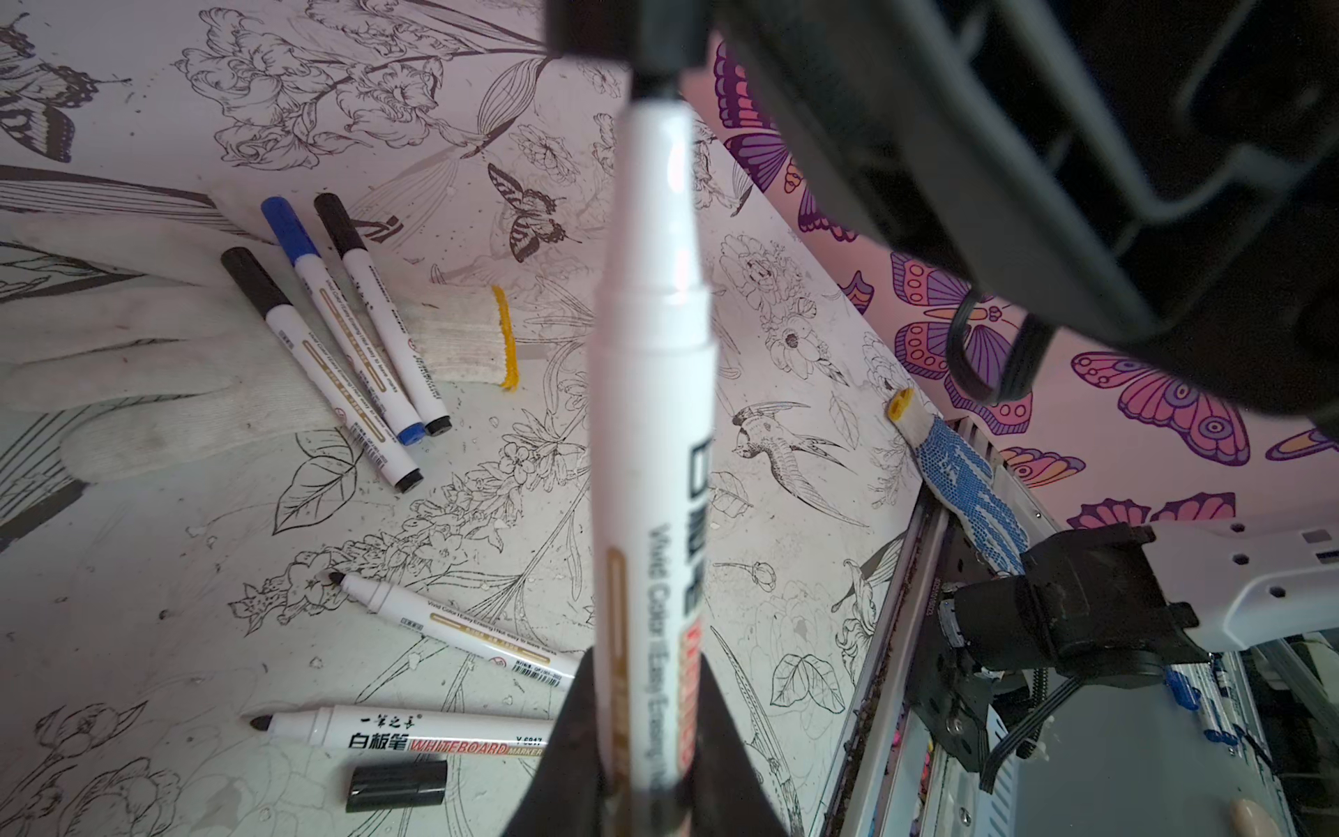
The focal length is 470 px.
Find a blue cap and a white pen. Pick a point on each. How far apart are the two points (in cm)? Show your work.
Blue cap: pixel (295, 242), depth ~ 24.0 cm
White pen: pixel (406, 361), depth ~ 24.7 cm
Difference across the image ~ 7.8 cm
Depth difference = 24.7 - 24.0 = 0.7 cm
Distance = sqrt(difference across the image**2 + depth difference**2) = sqrt(7.8**2 + 0.7**2) = 7.8 cm
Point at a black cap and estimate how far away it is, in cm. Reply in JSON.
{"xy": [383, 786], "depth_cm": 17.9}
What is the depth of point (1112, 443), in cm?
55.0
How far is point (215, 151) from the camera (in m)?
0.26
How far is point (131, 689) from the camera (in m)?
0.17
